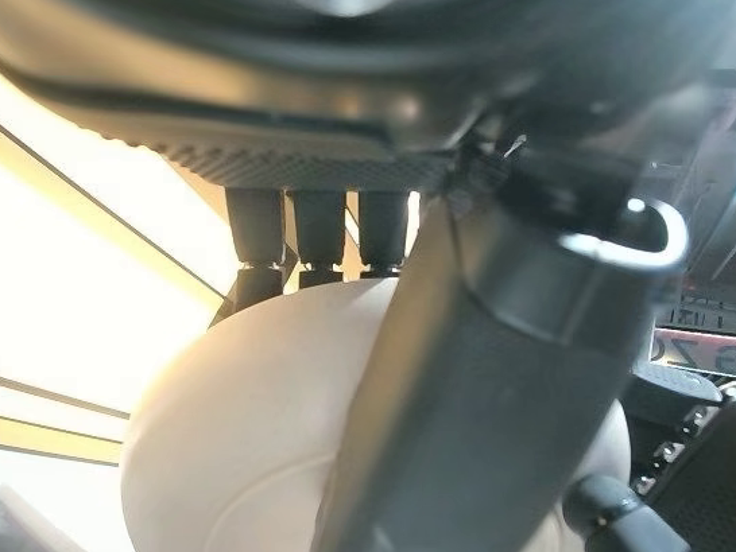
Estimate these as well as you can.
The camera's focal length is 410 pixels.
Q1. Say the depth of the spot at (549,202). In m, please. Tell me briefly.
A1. The spot at (549,202) sits about 0.062 meters away.

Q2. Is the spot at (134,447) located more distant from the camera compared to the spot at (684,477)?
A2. no

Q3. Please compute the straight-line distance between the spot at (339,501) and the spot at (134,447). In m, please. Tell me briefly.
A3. Somewhere around 0.055 meters.

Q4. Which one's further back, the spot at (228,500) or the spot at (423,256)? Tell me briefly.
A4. It would be the spot at (228,500).

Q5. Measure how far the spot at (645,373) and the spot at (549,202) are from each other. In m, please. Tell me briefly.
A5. About 0.141 meters apart.

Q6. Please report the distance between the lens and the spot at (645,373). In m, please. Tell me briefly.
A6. It's 0.162 meters away.

